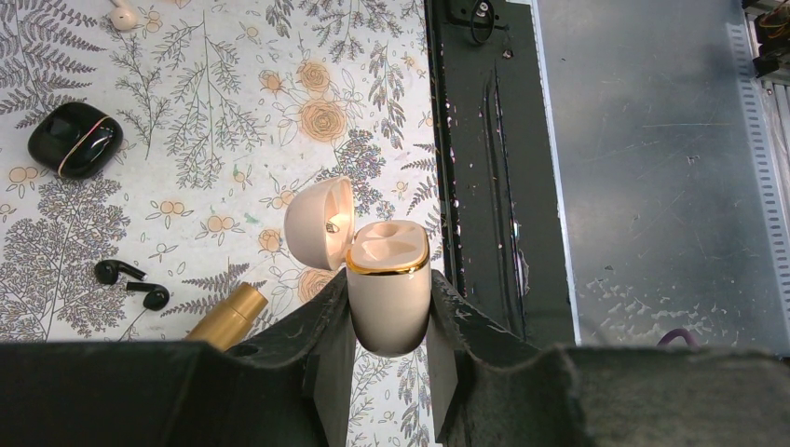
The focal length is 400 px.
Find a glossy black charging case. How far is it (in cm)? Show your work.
Position in the image: (74, 140)
Edge pixels: (54, 172), (96, 109)
Apparent size = √((96 − 54)² + (172 − 109)²) = 76 px
Real size ≈ 5.2 cm
Depth = focal length × real size / apparent size = 400 × 5.2 / 76 = 27.4 cm
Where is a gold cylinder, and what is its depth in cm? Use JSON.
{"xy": [223, 328], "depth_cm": 28.3}
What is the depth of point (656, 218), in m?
0.468
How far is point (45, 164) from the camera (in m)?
0.272
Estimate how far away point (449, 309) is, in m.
0.100
